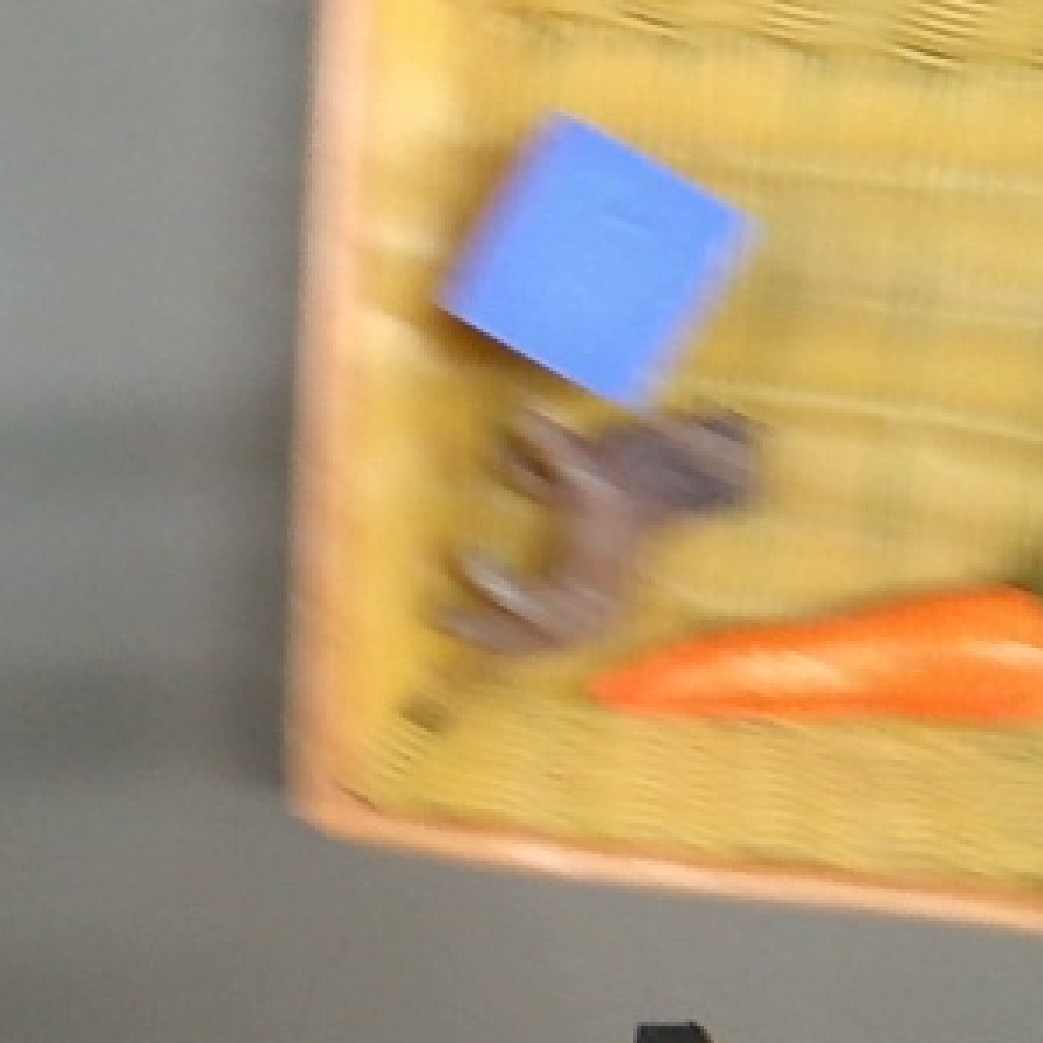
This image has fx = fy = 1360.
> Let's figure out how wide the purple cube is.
about 6.7 cm
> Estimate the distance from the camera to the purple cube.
about 37.4 cm
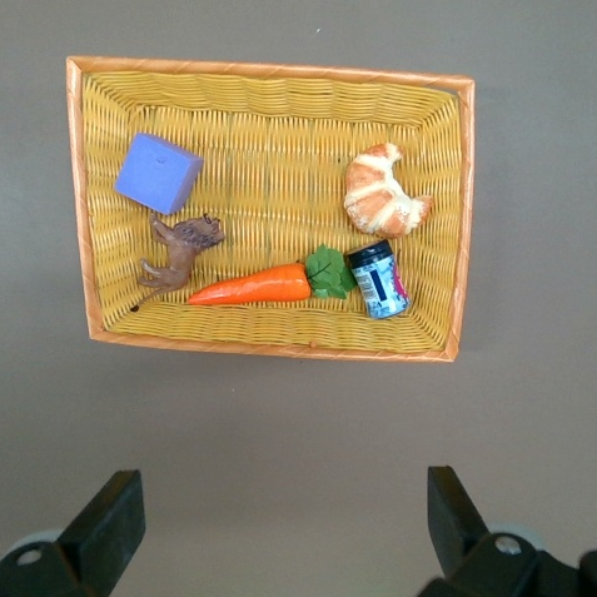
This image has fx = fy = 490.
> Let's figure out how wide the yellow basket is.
about 39.4 cm
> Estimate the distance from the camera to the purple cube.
about 47.8 cm
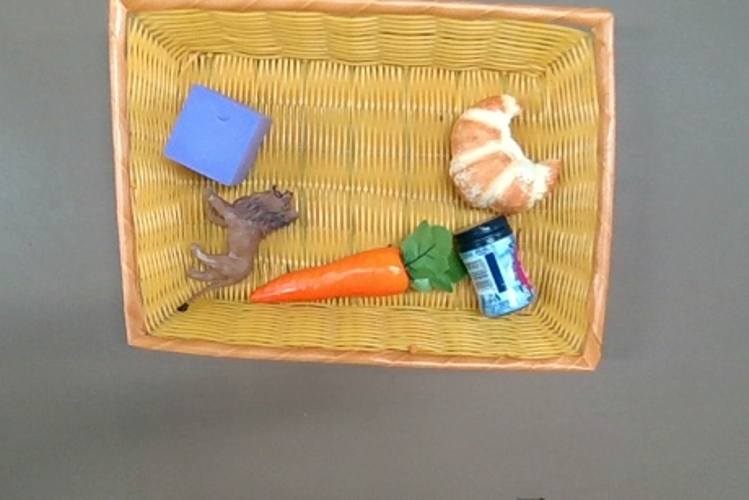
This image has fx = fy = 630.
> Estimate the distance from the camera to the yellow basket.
about 55.1 cm
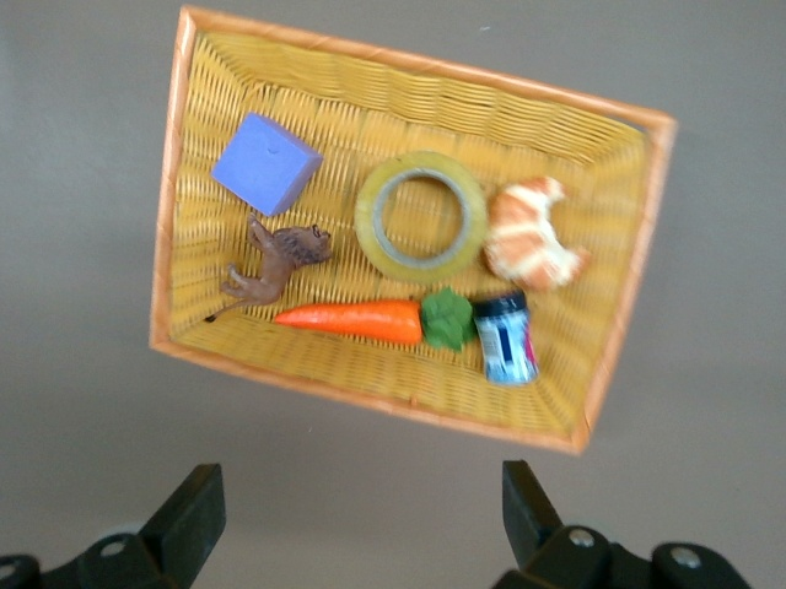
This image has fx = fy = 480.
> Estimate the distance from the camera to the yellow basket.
about 42.2 cm
